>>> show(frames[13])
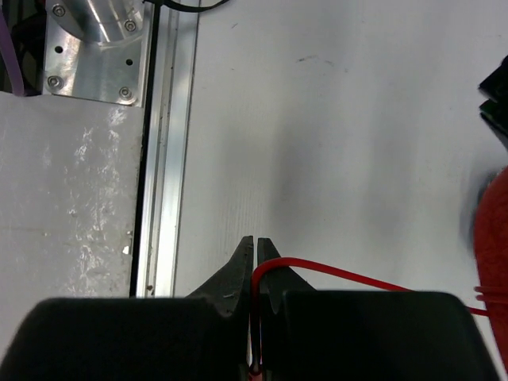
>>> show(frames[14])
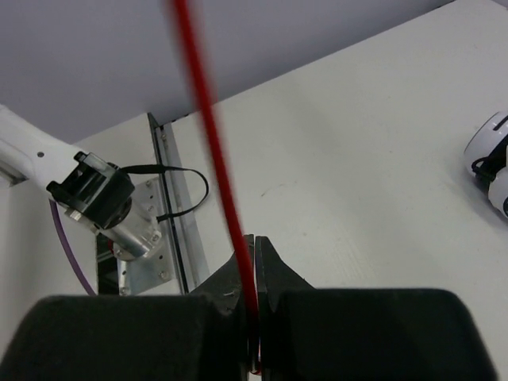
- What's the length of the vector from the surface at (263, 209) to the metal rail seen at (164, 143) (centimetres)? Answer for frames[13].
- 12.6 cm.
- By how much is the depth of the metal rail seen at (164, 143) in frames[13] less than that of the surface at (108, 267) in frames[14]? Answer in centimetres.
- 16.4 cm.
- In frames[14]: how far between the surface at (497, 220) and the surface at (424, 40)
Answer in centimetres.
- 40.2 cm.
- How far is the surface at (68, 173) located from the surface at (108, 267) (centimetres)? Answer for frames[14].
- 18.4 cm.
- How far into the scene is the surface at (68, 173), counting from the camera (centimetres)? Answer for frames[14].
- 35.8 cm.
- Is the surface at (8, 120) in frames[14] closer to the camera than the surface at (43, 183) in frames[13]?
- No.
